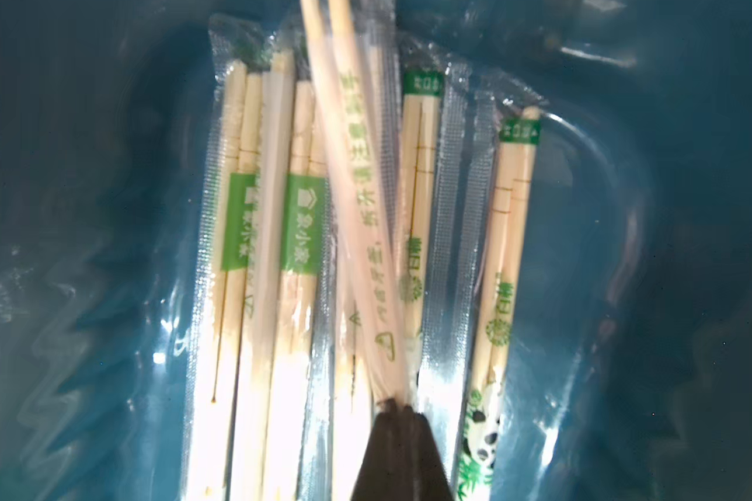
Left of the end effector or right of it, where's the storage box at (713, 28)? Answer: Right
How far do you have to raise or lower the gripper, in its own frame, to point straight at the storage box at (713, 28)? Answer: Up by 8.5 cm
